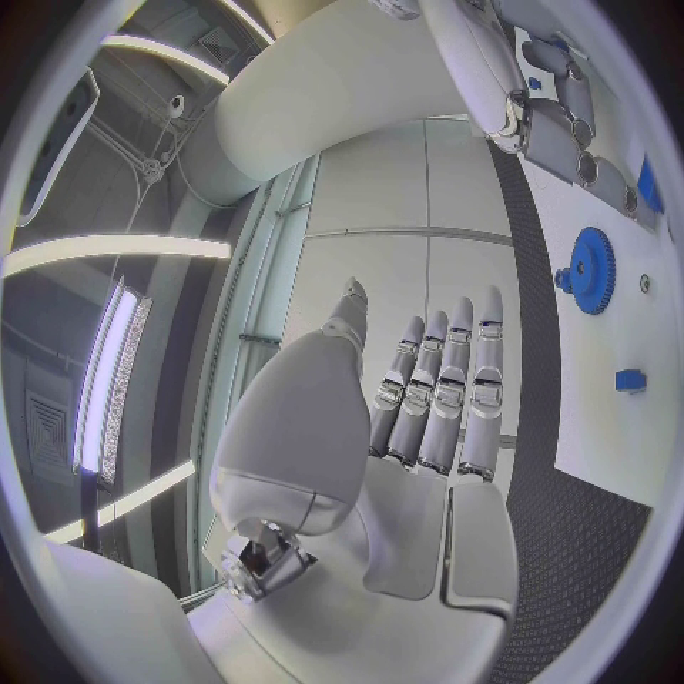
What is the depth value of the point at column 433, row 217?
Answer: 0.95m
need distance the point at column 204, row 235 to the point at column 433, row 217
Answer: 2.01m
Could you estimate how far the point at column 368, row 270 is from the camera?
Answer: 1.08m
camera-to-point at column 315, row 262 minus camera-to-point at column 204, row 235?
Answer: -0.26m
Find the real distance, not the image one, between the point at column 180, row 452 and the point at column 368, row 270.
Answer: 2.12m
